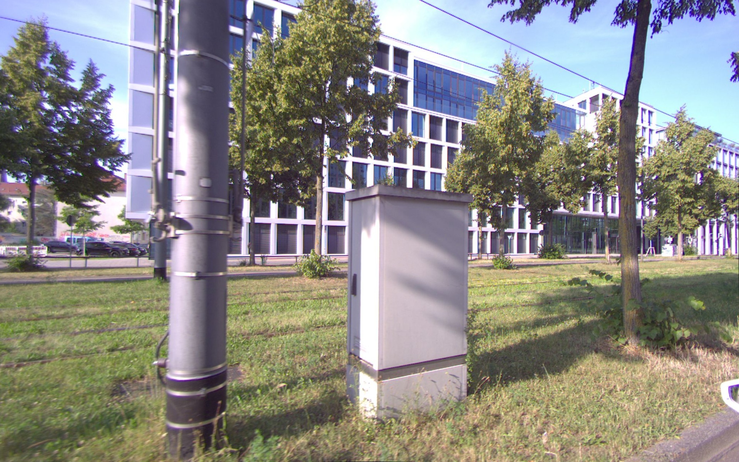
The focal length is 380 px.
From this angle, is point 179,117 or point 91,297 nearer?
point 179,117

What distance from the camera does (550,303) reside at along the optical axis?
8518mm

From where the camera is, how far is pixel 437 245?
3067 mm

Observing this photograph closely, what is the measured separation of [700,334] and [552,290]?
15.9 feet

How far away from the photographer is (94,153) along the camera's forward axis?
19.5 metres

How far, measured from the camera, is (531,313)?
288 inches

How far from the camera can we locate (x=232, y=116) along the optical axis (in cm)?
245

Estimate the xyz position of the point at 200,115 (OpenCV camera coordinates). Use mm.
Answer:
(-1014, -671, 2238)

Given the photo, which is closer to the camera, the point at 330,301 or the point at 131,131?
the point at 330,301

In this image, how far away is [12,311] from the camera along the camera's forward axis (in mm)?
7025

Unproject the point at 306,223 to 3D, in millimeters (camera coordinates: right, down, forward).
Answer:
(-6750, -1045, 39171)

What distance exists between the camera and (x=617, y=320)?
504cm

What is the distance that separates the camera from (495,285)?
11.4 metres

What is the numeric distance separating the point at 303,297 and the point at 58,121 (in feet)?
63.1

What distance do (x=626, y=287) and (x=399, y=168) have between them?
40977 mm

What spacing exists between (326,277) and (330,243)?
27.0 m

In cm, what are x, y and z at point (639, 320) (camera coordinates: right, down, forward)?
(346, 108, 489)

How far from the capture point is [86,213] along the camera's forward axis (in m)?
34.0

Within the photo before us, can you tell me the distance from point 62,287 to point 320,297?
6.92m

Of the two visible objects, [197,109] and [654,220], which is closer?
[197,109]

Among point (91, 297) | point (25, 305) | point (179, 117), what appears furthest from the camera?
point (91, 297)

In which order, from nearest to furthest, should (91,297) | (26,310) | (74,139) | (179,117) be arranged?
(179,117)
(26,310)
(91,297)
(74,139)

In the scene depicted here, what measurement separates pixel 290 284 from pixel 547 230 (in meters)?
33.8
